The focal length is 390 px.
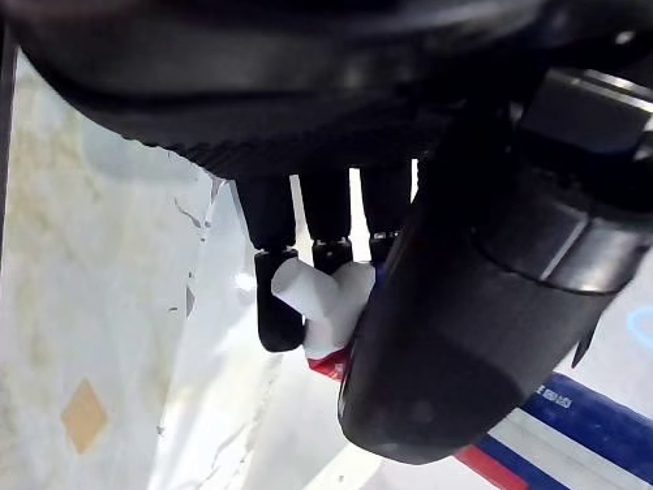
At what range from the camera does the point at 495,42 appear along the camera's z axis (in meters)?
0.048

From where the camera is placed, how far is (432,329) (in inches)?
2.40

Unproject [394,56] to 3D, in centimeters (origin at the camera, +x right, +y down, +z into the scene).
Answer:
(0.9, -2.4, 5.3)

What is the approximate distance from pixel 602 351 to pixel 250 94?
0.589 metres

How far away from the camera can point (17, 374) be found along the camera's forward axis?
0.212 m

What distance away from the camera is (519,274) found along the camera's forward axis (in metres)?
0.050

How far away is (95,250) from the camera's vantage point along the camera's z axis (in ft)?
0.573

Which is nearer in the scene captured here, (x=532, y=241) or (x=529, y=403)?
(x=532, y=241)

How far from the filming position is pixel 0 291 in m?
0.222

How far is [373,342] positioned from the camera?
0.073 metres

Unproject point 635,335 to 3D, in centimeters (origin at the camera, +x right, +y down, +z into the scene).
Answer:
(39.5, 11.5, 46.6)

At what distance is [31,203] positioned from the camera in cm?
20.3

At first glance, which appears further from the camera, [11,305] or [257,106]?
[11,305]

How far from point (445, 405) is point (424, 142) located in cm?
5.0

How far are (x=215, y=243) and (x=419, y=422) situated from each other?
0.122m

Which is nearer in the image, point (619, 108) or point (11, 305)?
point (619, 108)

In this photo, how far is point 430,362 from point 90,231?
16.3cm
